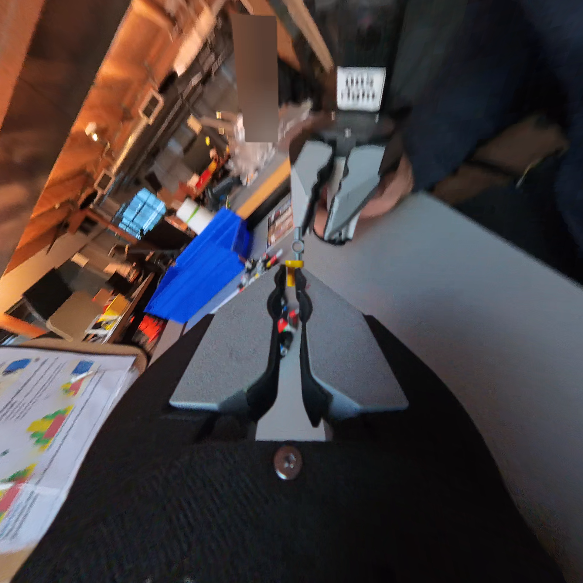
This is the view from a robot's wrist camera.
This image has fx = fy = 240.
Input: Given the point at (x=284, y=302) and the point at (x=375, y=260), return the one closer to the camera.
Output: The point at (x=375, y=260), it seems.
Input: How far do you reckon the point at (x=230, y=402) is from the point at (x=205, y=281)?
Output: I'd say 560 millimetres.
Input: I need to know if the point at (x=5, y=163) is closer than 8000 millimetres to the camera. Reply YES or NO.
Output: YES
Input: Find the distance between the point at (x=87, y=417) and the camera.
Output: It's 401 millimetres away.
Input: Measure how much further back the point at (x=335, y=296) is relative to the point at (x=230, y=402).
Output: It's 41 millimetres farther away.
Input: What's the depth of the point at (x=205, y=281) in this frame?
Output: About 589 millimetres from the camera.
